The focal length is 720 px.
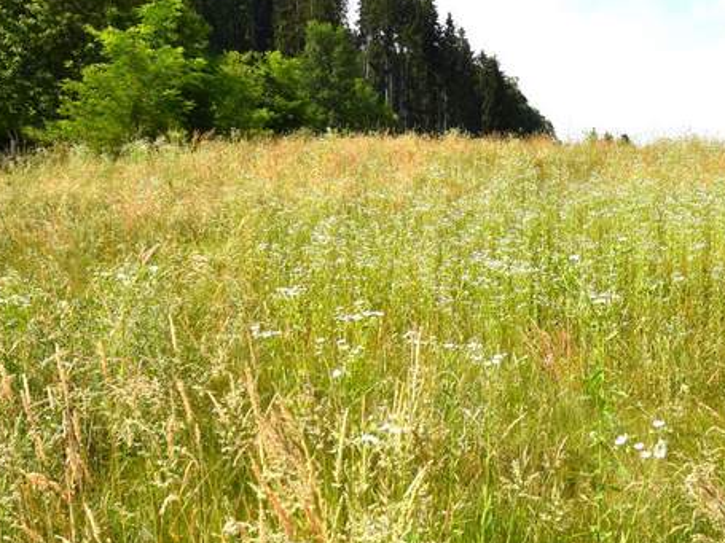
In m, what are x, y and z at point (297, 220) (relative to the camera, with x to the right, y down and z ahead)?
(-0.57, -0.51, 7.93)

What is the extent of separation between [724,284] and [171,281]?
4212 mm

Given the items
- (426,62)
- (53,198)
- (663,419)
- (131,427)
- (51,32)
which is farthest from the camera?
(426,62)

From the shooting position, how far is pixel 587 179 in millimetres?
11061

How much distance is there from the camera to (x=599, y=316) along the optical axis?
15.4 feet

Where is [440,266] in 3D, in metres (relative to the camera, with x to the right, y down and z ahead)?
(0.66, -0.03, 5.81)

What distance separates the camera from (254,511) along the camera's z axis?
261 cm

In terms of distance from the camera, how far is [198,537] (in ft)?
8.66

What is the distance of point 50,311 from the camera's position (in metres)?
4.67

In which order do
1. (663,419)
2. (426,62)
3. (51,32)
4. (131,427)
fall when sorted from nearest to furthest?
(131,427) → (663,419) → (51,32) → (426,62)

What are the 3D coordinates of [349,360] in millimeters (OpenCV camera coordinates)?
(-31, 463, 3811)

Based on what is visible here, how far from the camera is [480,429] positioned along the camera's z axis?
2.81 meters

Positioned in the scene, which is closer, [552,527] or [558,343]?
[552,527]

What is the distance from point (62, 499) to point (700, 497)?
202cm

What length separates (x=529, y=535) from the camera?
230 centimetres

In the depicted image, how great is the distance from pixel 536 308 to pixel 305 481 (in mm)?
3849

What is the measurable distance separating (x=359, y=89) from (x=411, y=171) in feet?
148

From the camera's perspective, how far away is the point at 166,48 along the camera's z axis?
780 inches

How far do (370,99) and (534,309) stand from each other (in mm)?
53243

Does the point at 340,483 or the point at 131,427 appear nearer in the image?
the point at 340,483

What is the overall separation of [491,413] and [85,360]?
1826 mm

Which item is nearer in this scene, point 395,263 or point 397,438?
point 397,438

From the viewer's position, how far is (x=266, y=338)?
4444mm
